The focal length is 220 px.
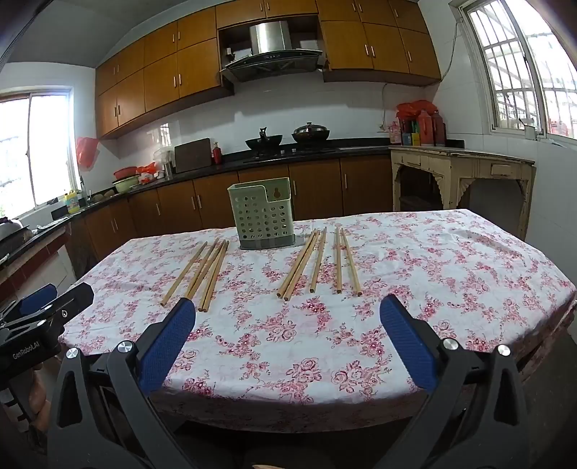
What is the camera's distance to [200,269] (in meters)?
0.442

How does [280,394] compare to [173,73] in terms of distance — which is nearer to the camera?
[280,394]

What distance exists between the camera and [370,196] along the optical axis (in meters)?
1.633

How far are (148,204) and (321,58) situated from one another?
1.997 m

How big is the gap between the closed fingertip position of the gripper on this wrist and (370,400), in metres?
0.155

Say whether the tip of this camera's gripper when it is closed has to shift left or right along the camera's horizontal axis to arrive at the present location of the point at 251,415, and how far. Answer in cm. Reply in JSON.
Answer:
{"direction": "left", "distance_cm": 4.1}

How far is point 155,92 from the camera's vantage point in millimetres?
1512

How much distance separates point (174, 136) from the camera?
203.8 centimetres

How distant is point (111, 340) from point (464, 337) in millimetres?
508

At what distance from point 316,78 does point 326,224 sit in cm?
191.8

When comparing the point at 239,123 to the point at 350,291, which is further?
the point at 239,123

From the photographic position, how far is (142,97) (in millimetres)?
1526

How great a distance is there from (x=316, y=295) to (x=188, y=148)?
7.366 ft

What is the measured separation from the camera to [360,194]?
163.5 centimetres

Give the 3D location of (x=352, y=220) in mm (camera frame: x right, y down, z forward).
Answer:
(181, -39, 609)

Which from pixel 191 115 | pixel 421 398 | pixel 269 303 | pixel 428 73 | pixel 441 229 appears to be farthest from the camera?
pixel 191 115

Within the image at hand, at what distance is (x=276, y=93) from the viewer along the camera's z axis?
1861 millimetres

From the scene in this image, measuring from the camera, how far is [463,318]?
0.218m

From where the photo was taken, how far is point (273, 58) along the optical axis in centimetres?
136.5

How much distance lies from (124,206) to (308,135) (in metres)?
1.776

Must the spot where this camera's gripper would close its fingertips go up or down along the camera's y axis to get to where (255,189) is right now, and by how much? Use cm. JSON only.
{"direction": "up", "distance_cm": 13.0}

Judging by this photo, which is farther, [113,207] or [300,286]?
[113,207]

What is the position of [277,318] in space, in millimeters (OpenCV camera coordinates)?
(-15, 115, 292)

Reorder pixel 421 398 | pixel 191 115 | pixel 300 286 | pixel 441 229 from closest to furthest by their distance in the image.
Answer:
pixel 421 398 < pixel 300 286 < pixel 441 229 < pixel 191 115

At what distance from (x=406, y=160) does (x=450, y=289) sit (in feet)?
3.897

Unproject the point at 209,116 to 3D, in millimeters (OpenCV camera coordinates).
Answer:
(-807, -1215, 1958)

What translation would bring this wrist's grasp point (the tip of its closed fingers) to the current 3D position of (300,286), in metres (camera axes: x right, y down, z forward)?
(0.020, 0.048, 0.227)
